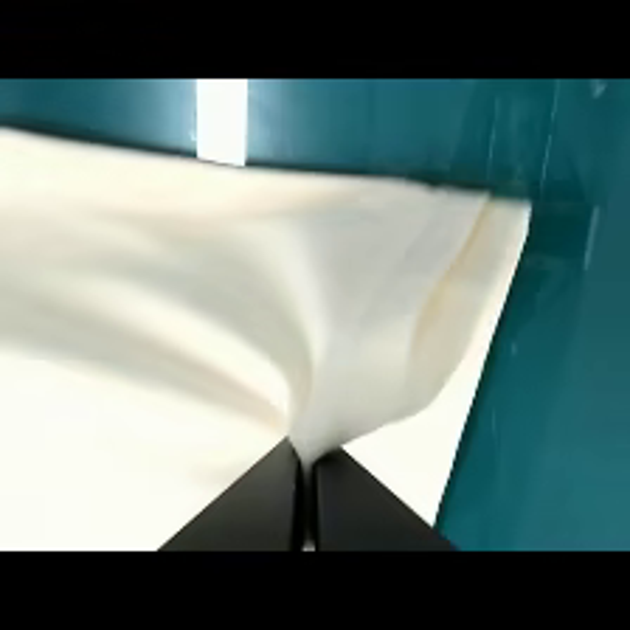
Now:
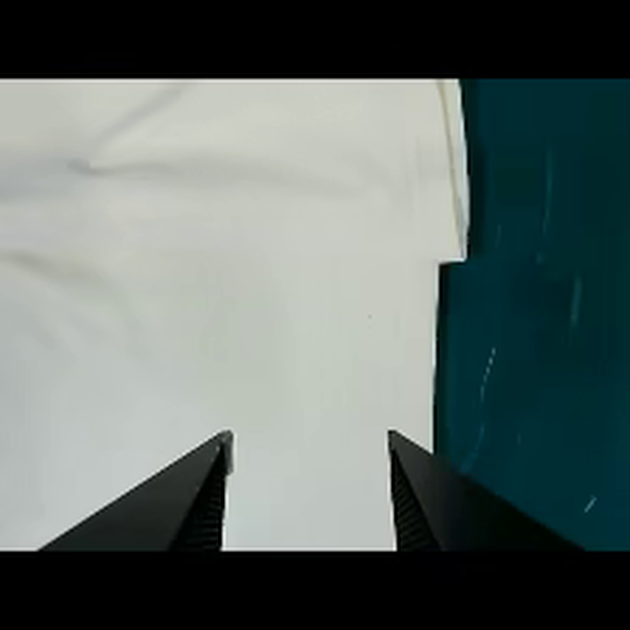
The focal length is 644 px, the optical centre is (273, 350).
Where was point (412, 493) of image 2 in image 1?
on the gripper
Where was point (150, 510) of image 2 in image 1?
on the gripper
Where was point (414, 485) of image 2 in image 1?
on the gripper
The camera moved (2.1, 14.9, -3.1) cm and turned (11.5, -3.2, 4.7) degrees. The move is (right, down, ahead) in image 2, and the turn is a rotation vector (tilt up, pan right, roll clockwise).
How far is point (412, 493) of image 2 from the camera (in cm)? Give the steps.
In image 1: it moves with the camera, so can't triangulate
Estimated depth ≈ 14.8 cm
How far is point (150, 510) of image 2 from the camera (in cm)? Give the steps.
In image 1: it moves with the camera, so can't triangulate
Estimated depth ≈ 12.0 cm
